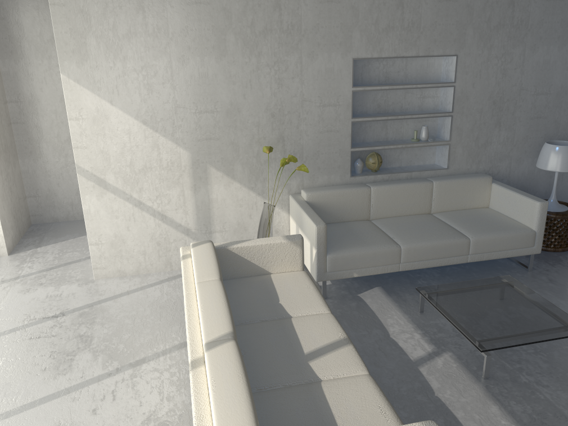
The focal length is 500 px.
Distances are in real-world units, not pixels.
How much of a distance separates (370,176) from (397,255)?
93cm

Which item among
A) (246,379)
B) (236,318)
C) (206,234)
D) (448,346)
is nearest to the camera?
(246,379)

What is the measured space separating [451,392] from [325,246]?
1284 millimetres

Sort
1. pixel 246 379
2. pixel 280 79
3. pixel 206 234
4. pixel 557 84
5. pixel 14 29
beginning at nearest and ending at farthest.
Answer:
pixel 246 379, pixel 280 79, pixel 206 234, pixel 557 84, pixel 14 29

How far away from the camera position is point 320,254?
355cm

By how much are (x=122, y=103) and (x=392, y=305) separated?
2.48 metres

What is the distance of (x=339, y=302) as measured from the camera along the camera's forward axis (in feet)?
12.0

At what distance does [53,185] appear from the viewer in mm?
5370

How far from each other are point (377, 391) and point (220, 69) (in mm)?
2648

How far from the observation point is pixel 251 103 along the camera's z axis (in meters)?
3.94

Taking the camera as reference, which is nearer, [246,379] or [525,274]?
[246,379]

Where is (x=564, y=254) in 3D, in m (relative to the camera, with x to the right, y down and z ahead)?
(2.45, 0.36, 4.35)

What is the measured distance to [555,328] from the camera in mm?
2903

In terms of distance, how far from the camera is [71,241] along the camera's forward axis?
4941mm

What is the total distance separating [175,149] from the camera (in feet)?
12.9

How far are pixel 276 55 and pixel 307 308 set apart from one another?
6.74 ft

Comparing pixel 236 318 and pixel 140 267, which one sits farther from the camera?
pixel 140 267

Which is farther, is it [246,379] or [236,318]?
[236,318]

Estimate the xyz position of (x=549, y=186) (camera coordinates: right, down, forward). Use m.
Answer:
(2.57, -0.26, 4.82)

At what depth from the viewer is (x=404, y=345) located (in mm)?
3115

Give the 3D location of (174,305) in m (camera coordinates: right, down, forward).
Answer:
(-0.81, 0.68, 3.67)

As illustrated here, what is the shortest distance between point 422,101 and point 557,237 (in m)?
1.68

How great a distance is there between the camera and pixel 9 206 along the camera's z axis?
4.80m
